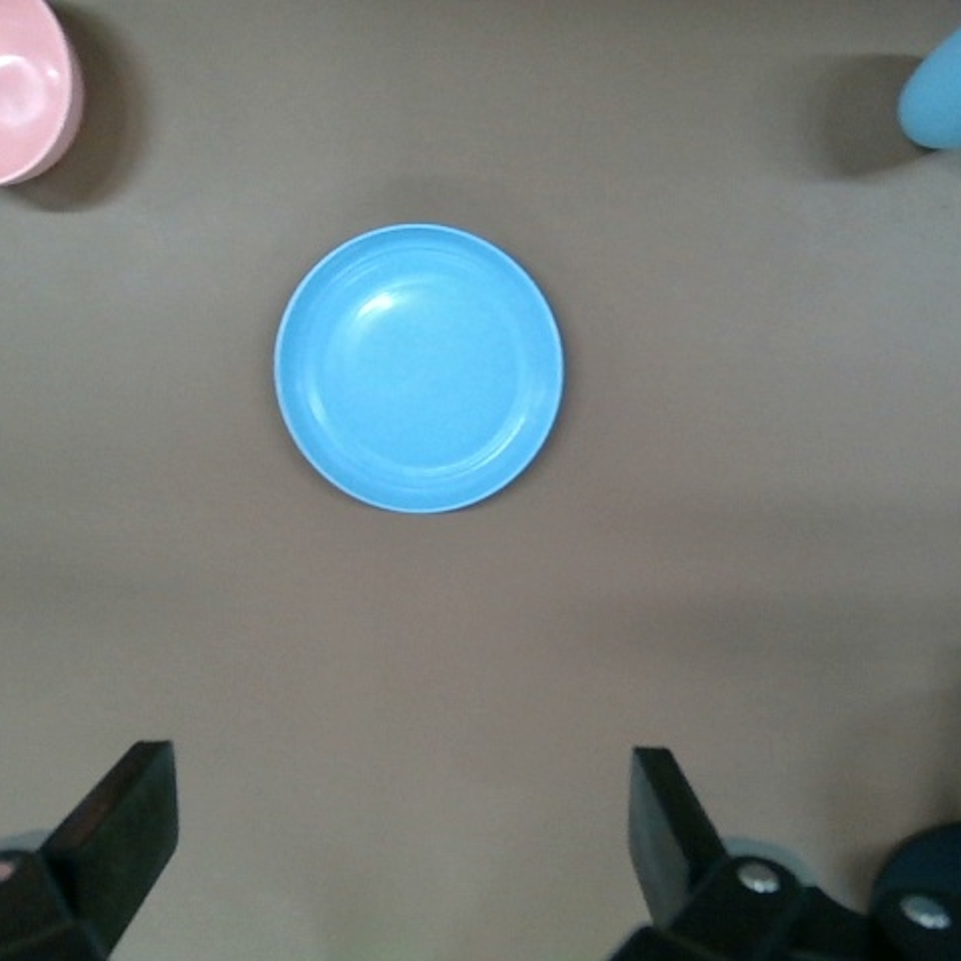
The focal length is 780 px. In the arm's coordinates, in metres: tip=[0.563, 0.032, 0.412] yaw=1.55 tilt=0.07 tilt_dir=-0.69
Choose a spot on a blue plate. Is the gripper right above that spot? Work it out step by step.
Blue plate: pixel (419, 355)
Spot straight below the gripper: (465, 471)
Error right in the picture ~ -0.033 m
Error up in the picture ~ 0.082 m
Picture right, in the arm's axes = (cos(yaw), sin(yaw)) = (cos(1.55), sin(1.55)) = (0.021, 1.000)
Picture up, in the arm's axes = (-sin(yaw), cos(yaw)) = (-1.000, 0.021)
Move = error right * picture right + error up * picture up = -0.033 * (0.021, 1.000) + 0.082 * (-1.000, 0.021) = (-0.083, -0.031) m
Goal = tip + move = (0.563, 0.032) + (-0.083, -0.031) = (0.480, 0.001) m
Length of the move = sqrt((-0.083)**2 + (-0.031)**2) = 0.089 m
Lined up (within 0.02 m)? 0.089 >= 0.02, so no
